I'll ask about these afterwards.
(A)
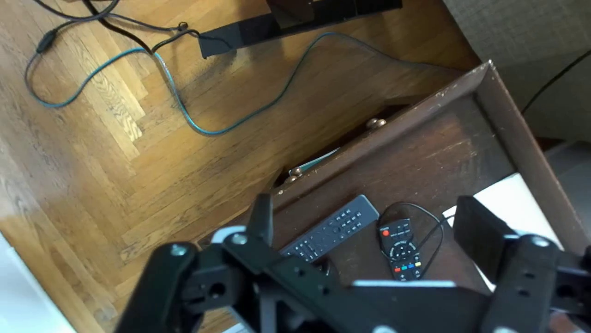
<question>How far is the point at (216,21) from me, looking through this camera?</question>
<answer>The z-distance from the camera to the point at (216,21) is 1.19 m.</answer>
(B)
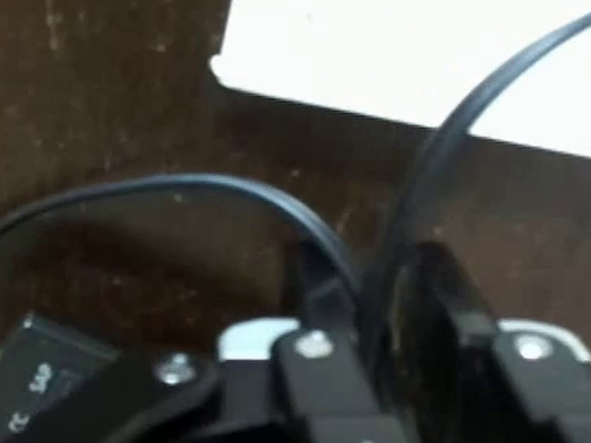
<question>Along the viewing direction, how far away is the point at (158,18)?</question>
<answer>From where the picture was taken, the point at (158,18) is about 0.17 m away.</answer>
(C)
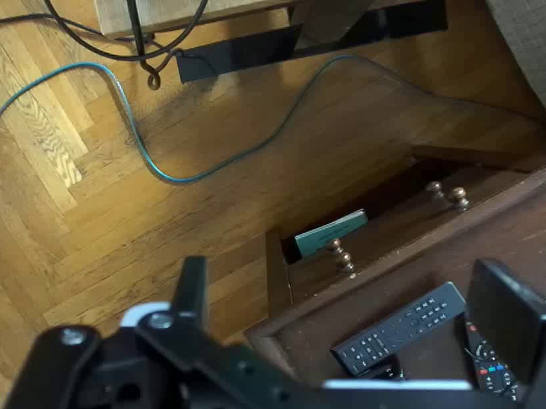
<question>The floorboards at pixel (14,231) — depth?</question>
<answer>Relative to the camera, the floorboards at pixel (14,231) sits at a depth of 1.34 m.</answer>
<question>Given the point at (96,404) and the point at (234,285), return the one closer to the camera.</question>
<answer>Of the point at (234,285) and the point at (96,404), the one nearer the lens is the point at (96,404).</answer>
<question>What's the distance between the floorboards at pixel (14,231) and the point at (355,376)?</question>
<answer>Going straight from the floorboards at pixel (14,231) to the point at (355,376) covers 1.10 m.</answer>
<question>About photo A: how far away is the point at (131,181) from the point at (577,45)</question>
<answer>The point at (577,45) and the point at (131,181) are 1.41 m apart.</answer>
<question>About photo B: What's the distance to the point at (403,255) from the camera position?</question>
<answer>The distance between the lens and the point at (403,255) is 0.18 m.</answer>
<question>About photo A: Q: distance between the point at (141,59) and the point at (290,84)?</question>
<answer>From the point at (141,59) to the point at (290,84) it is 0.55 m.</answer>
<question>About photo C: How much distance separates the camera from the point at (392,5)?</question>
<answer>In camera coordinates, the point at (392,5) has a depth of 1.25 m.</answer>
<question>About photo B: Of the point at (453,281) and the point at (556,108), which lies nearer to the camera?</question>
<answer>In the depth comparison of the point at (453,281) and the point at (556,108), the closer one is the point at (453,281).</answer>
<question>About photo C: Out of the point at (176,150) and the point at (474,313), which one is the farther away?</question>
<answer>When the point at (176,150) and the point at (474,313) are compared by camera distance, the farther is the point at (176,150).</answer>
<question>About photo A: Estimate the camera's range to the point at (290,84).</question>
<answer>Looking through the camera, the point at (290,84) is about 1.21 m away.</answer>
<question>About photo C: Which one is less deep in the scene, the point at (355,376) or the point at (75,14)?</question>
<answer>Weighing the point at (355,376) against the point at (75,14) for camera distance, the nearer is the point at (355,376).</answer>
